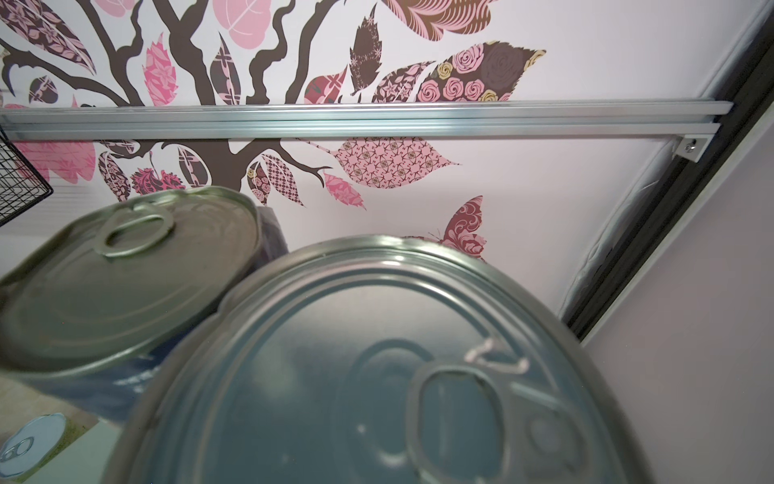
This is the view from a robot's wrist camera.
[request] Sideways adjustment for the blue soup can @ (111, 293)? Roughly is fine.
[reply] left: 8cm
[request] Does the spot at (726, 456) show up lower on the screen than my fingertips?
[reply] yes
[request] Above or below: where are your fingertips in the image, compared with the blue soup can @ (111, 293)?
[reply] below
